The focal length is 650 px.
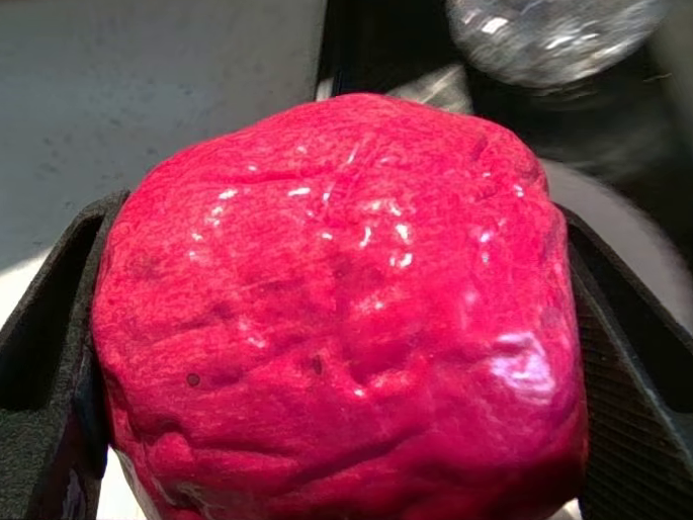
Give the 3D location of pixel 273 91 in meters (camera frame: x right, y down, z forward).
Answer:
(-0.031, -0.072, 0.272)

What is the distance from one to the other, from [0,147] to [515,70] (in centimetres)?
21.9

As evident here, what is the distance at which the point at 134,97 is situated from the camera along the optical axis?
0.909ft

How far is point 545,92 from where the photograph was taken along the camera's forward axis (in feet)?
0.818

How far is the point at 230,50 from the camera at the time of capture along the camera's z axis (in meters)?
0.282

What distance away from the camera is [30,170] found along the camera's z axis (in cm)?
26.7

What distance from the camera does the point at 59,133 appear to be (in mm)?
273

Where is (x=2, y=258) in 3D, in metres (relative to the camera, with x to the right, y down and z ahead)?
(-0.141, -0.001, 0.253)

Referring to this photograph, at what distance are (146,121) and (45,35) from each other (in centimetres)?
7.8

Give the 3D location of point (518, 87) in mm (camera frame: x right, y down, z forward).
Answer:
(65, -66, 252)

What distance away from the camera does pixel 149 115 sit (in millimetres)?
273

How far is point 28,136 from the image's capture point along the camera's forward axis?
0.898 ft

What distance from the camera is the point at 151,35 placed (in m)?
0.289

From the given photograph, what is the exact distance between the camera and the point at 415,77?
0.864 feet
